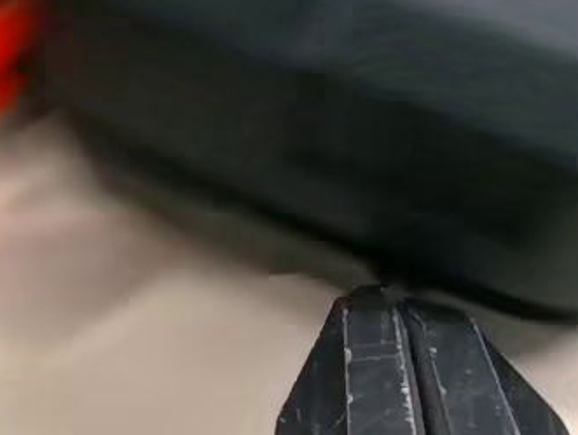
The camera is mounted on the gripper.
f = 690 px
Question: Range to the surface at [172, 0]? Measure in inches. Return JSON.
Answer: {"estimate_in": 3.2}

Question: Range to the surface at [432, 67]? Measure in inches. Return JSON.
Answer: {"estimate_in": 2.8}

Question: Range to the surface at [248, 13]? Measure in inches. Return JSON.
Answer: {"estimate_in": 3.1}

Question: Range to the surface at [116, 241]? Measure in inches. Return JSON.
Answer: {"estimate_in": 5.4}

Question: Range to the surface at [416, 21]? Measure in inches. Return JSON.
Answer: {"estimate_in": 2.9}

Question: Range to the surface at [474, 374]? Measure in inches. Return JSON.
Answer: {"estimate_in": 2.6}

